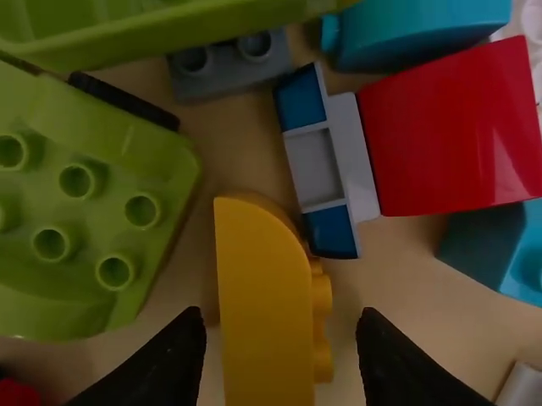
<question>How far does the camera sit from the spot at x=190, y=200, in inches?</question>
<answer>Close to 3.4 inches.</answer>
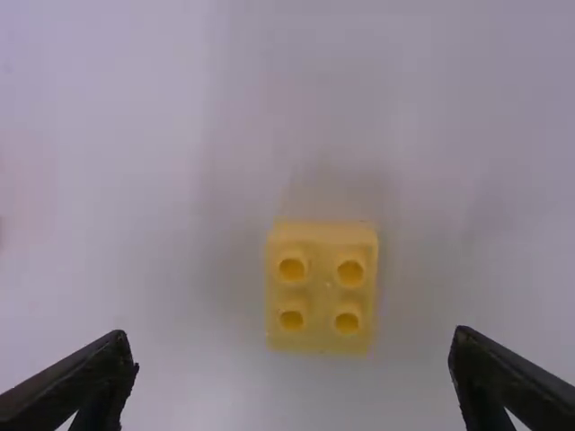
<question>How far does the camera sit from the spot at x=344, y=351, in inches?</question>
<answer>Close to 4.1 inches.</answer>
